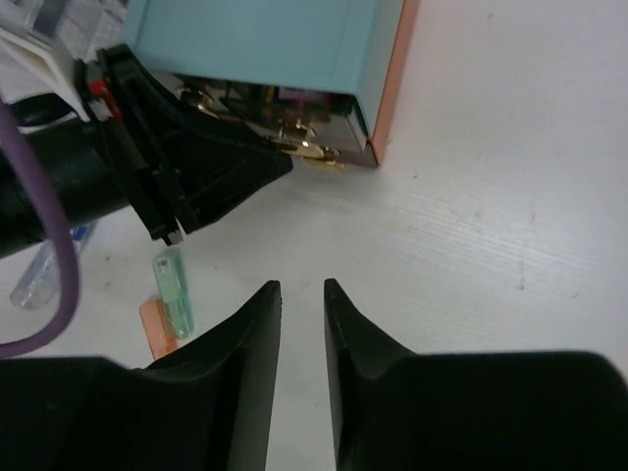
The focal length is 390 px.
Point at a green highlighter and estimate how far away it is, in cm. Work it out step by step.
Position in the image: (169, 262)
Edge pixels: (161, 296), (186, 292)
Size in pixels = √((186 - 161)² + (296 - 292)²) = 25 px
Actual size ≈ 2.5 cm
Depth = focal length · actual size / size in pixels = 390 · 2.5 / 25 = 39.0 cm
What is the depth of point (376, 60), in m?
0.229
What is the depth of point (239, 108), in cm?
25.5
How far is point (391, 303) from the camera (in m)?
0.332
